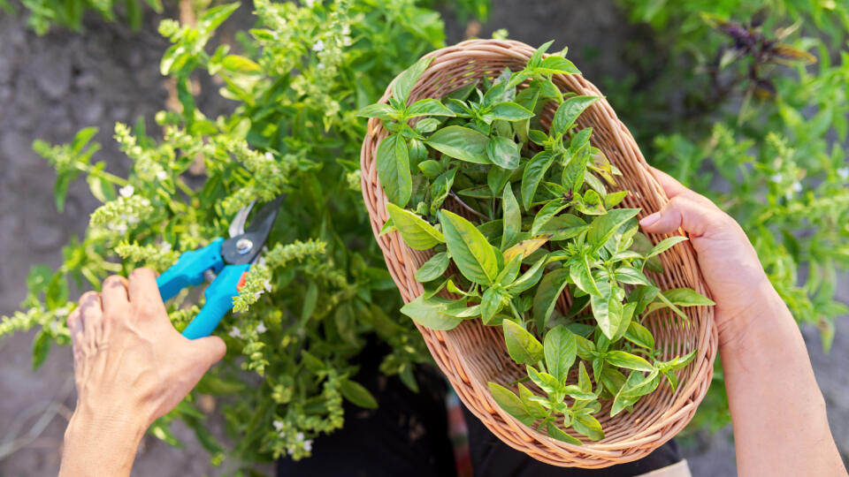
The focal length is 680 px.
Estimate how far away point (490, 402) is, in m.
0.477
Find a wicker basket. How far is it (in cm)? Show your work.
Position in the image: (488, 347)
Edge pixels: (439, 50), (640, 457)
Size in pixels = sqrt((640 - 439)^2 + (457 - 50)^2) = 454 px
Actual size ≈ 34.7 cm
Distance from the camera = focal length * actual size / size in pixels = 680 * 34.7 / 454 = 52.0 cm
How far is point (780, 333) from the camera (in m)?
0.519
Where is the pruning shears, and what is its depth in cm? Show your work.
Position in the image: (220, 267)
Edge pixels: (183, 334), (284, 194)
Size in pixels = sqrt((284 - 183)^2 + (334 - 194)^2) = 173 px
Actual size ≈ 14.3 cm
Distance from the camera = focal length * actual size / size in pixels = 680 * 14.3 / 173 = 56.2 cm
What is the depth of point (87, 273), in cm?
65.2
